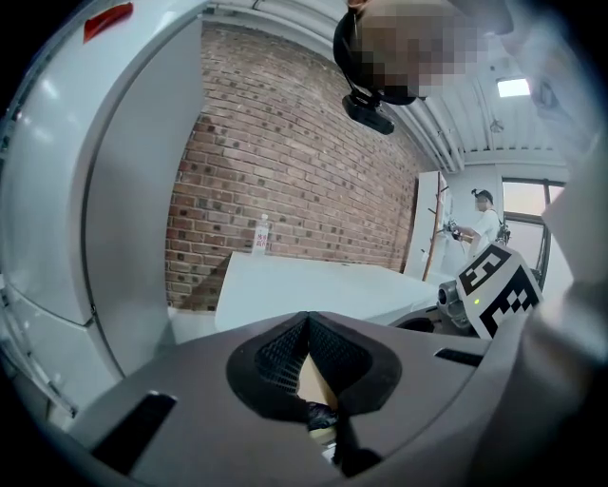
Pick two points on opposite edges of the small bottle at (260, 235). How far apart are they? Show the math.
Actual span ≈ 20.3 cm
Endpoints: (258, 255), (264, 214)
Span in pixels = √((264 − 258)² + (255 − 214)²) = 41 px
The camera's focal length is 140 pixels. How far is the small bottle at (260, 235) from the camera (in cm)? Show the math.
Depth = focal length × actual span / span in pixels = 140 × 20.3 / 41 = 69.3 cm
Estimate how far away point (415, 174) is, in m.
1.434
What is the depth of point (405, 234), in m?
1.459
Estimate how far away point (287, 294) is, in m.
0.400
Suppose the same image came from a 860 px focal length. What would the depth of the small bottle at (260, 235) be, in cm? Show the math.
Depth = focal length × actual span / span in pixels = 860 × 20.3 / 41 = 425.8 cm
